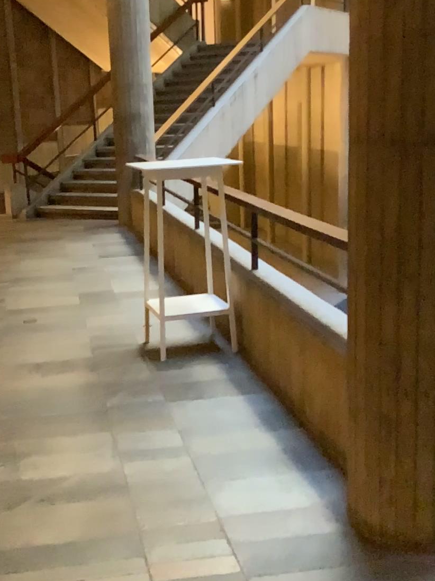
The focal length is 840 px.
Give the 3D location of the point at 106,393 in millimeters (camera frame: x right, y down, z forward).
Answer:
(-601, 556, 4498)

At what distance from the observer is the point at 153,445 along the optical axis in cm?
383

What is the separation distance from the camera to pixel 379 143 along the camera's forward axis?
2.68m

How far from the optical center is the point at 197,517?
3161 mm

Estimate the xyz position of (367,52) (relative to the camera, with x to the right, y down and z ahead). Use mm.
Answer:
(472, -750, 2671)

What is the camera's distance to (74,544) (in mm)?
2968

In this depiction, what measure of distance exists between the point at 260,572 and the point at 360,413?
25.4 inches

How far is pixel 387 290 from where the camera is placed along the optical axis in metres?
2.77

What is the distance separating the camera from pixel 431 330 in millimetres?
2747

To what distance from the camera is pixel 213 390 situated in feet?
15.0

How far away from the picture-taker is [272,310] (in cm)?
446

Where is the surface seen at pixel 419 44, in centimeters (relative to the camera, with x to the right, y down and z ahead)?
(61, -74, 256)

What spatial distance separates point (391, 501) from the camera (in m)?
2.92
